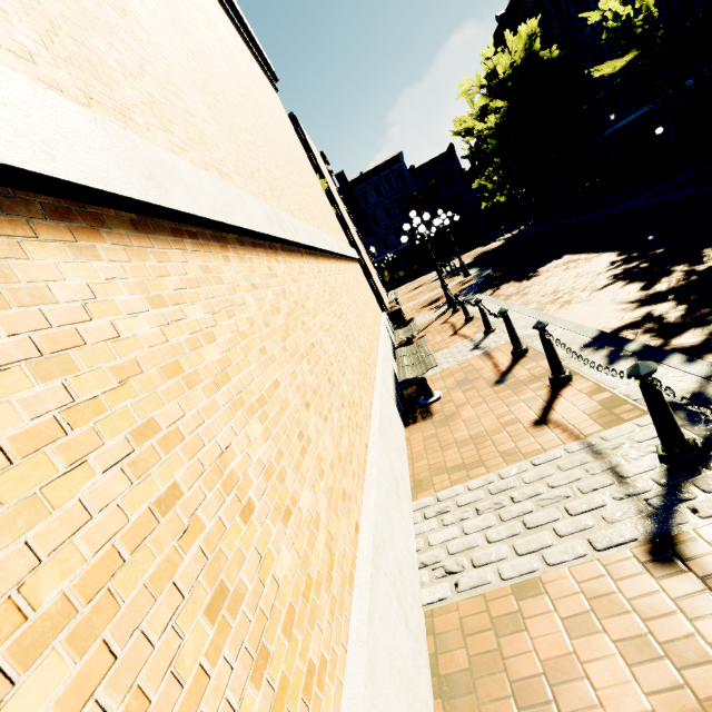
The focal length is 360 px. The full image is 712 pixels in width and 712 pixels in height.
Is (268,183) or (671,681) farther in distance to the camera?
(268,183)

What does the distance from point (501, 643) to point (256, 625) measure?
5.99ft

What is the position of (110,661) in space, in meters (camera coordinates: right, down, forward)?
(-0.56, 0.70, 0.82)

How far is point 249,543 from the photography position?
1.41 meters

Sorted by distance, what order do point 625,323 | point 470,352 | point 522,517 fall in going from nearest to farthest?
point 522,517 < point 625,323 < point 470,352

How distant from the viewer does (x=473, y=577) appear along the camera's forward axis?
2723 mm

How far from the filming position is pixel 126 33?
2.46 meters

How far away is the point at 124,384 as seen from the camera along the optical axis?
1180mm

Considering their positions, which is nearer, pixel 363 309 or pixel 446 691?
pixel 446 691

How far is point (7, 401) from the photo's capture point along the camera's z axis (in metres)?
0.85

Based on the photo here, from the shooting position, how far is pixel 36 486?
83 cm

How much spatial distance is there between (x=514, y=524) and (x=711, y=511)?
4.15 ft

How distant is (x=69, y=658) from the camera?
75 cm

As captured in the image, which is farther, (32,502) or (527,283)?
(527,283)

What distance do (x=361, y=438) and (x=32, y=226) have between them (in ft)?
9.52

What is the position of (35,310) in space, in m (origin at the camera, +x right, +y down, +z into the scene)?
(-0.91, -0.13, 1.01)

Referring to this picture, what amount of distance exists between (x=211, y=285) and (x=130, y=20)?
7.63 feet

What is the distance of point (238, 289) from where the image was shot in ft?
7.72

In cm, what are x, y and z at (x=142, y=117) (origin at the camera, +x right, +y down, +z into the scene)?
(-128, -144, 214)

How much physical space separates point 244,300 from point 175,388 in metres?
1.08

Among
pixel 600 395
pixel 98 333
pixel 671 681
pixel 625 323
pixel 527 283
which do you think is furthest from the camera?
pixel 527 283

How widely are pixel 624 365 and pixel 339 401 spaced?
363cm

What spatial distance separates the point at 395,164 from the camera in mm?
42625
